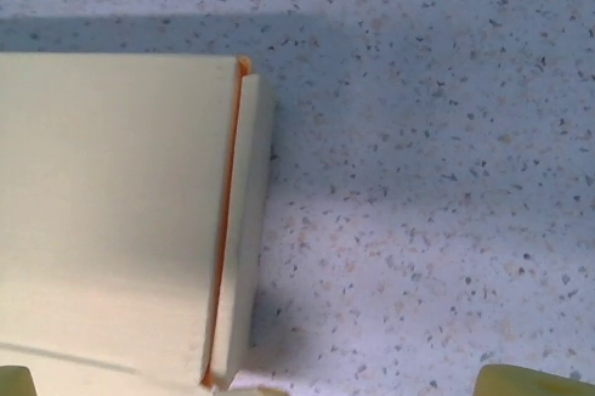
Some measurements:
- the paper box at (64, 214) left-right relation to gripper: Left.
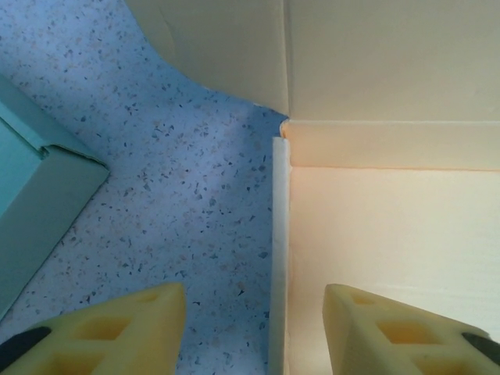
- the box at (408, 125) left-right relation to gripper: Right.
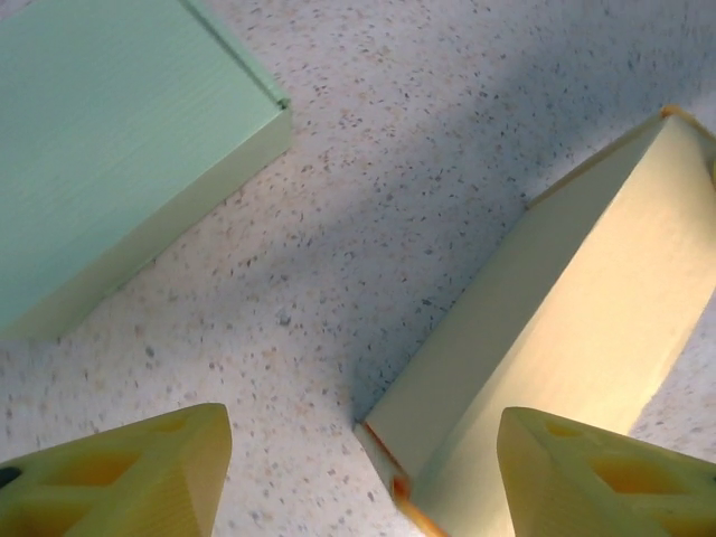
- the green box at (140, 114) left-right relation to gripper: Left.
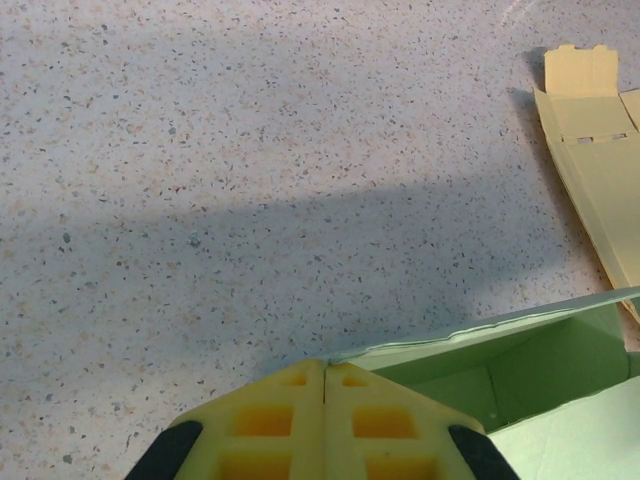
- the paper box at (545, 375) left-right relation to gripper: Right.
